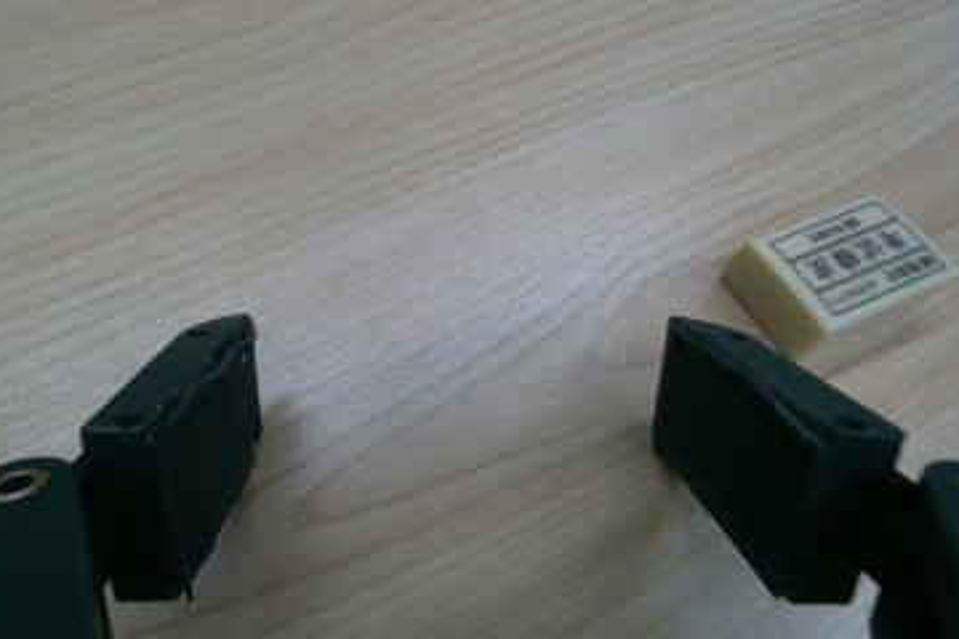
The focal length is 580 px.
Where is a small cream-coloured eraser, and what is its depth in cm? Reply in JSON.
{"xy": [835, 270], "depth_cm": 10.8}
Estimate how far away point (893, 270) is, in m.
0.108
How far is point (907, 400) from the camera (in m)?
0.110
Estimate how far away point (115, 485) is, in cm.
6.3
